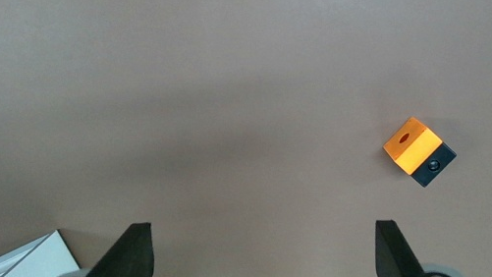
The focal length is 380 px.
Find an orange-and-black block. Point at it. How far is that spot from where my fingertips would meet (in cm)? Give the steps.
Where the fingertips would meet: at (264, 228), depth ~ 16.4 cm
Orange-and-black block: at (414, 147), depth ~ 56.3 cm
Forward = object depth - fingertip depth = 56.3 - 16.4 = 39.9 cm
Right of the fingertips ~ 19.7 cm
Down from the fingertips ~ 2.6 cm
Distance = sqrt(forward**2 + right**2 + down**2) = sqrt(39.9**2 + 19.7**2 + 2.6**2) = 44.6 cm
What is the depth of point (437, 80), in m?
0.617
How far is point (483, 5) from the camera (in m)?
0.597
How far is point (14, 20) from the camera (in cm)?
60.4
